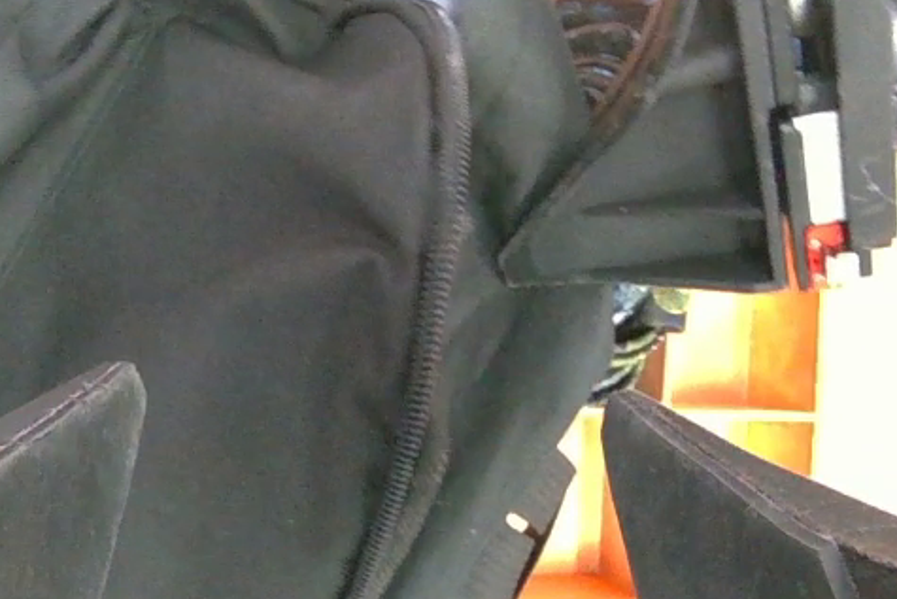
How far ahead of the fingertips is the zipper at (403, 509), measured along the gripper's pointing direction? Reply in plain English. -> Counting only the direction the gripper points, the zipper at (403, 509) is ahead of the jaw tips by 0.022 meters.
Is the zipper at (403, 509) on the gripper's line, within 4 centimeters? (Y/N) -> N.
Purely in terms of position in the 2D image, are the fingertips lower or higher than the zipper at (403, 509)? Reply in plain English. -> The fingertips are higher in the 2D image.
